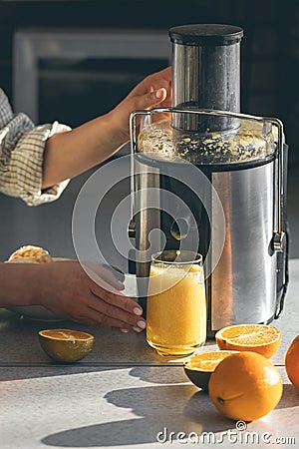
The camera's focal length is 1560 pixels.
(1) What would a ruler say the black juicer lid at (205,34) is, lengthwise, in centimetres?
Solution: around 8.8 centimetres
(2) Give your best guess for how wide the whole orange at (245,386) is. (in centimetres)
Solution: around 7.3 centimetres
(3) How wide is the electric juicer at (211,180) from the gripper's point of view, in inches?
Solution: around 7.4 inches
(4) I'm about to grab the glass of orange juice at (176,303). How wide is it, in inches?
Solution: around 2.7 inches
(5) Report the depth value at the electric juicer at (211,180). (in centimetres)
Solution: around 186.3 centimetres
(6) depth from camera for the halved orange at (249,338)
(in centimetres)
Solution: around 183.8 centimetres
